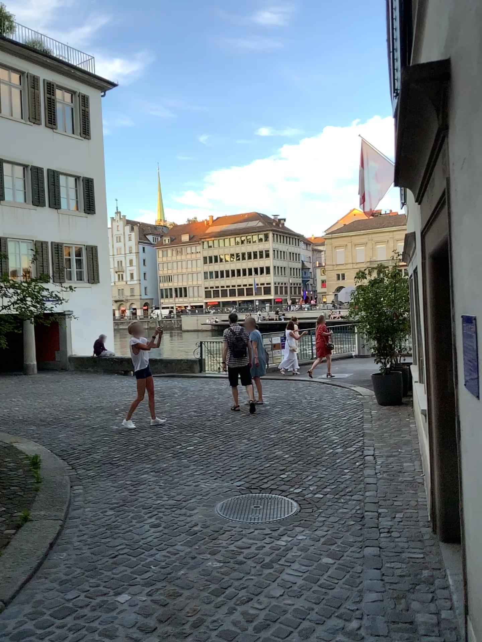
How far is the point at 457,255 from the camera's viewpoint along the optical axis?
81.6 inches

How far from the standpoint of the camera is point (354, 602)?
9.84 feet

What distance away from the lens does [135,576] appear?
10.8 feet

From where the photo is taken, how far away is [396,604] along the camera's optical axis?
9.70 feet

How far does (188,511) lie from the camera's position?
438cm

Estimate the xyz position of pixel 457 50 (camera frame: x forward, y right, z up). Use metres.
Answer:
(1.77, 0.72, 0.87)

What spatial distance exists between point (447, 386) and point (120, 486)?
3.08 meters

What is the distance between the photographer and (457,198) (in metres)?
2.05

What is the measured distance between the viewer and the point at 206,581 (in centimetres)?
323

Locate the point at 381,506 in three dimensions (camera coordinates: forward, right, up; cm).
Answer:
(440, 116, -158)

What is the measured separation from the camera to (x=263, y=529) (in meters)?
4.00

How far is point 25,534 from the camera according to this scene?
3811 millimetres

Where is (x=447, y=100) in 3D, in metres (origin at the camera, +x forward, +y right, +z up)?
(2.05, 0.79, 0.82)

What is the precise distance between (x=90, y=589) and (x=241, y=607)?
905 mm
